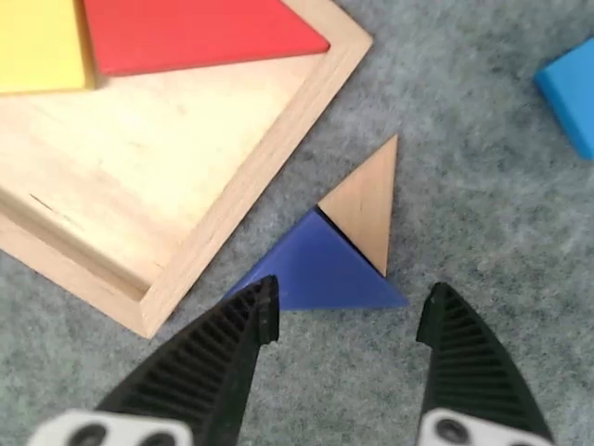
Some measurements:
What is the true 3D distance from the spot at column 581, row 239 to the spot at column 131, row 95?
About 16.6 cm.

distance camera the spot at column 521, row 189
About 15.1 cm.

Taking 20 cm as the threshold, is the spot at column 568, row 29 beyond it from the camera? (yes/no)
No.

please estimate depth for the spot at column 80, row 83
About 12.3 cm.

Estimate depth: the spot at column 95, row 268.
About 13.8 cm.

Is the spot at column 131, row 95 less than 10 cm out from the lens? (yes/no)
No.

